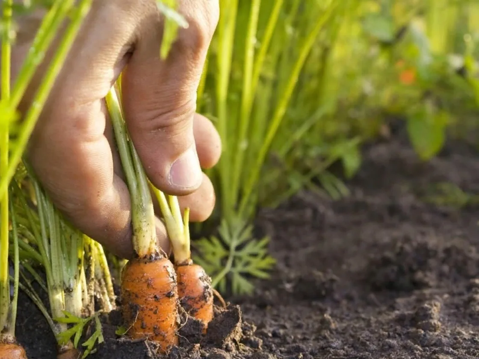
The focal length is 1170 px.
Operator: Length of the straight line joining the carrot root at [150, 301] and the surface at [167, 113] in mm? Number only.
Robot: 68
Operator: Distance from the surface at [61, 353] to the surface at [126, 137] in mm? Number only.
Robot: 82
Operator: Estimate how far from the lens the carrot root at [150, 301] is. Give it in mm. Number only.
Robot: 423
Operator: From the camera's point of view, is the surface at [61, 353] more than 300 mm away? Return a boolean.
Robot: True
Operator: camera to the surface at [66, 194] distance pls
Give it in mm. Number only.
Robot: 411
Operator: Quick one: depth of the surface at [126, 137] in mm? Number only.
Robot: 429
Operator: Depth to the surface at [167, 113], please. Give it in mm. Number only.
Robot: 414
